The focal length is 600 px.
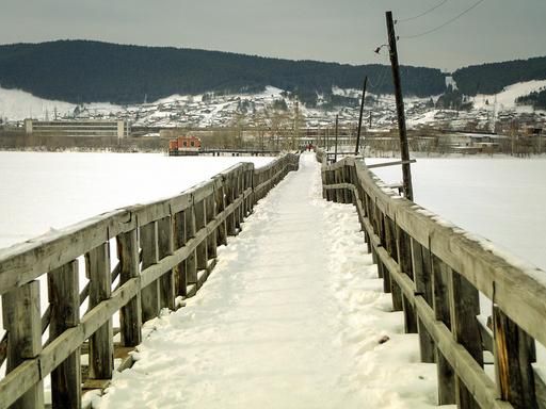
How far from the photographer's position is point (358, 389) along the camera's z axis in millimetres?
4042

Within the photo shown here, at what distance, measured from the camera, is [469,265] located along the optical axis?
273 centimetres

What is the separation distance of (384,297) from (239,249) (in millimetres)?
3739

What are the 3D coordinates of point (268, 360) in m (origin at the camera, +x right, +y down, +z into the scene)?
(-0.04, 1.20, 4.63)

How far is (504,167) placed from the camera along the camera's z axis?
57936mm

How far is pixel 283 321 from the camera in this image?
5662 millimetres

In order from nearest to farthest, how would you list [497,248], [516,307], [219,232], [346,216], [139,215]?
[516,307]
[497,248]
[139,215]
[219,232]
[346,216]

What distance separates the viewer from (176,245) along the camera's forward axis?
20.5 ft

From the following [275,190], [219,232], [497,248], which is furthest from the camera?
[275,190]

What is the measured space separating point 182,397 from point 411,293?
175cm

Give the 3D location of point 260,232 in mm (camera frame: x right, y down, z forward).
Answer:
(-235, 540, 11545)

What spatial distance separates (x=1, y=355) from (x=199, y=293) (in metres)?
3.89

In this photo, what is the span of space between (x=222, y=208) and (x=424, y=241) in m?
6.27

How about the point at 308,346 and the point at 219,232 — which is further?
the point at 219,232

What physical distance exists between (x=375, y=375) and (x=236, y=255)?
5070 mm

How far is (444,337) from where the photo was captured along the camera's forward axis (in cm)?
327

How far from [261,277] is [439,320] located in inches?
165

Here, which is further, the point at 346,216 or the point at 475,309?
the point at 346,216

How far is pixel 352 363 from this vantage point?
14.9 feet

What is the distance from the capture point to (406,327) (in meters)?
5.06

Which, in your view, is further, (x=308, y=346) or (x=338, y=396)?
(x=308, y=346)

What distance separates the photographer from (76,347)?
3473 millimetres

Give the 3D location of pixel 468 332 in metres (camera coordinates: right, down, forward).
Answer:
(0.97, 0.64, 3.03)
